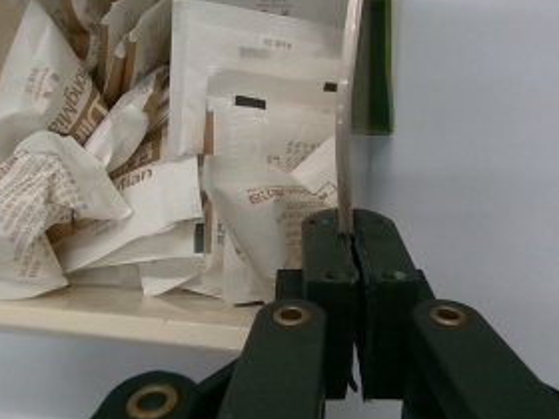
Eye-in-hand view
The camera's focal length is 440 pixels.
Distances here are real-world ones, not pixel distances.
dist the spot at (406, 90) to the spot at (382, 374)?
approximately 17.6 cm
dist the spot at (374, 128) to the spot at (520, 10)?
approximately 12.0 cm
dist the spot at (526, 314) to the spot at (446, 10)?
approximately 18.3 cm
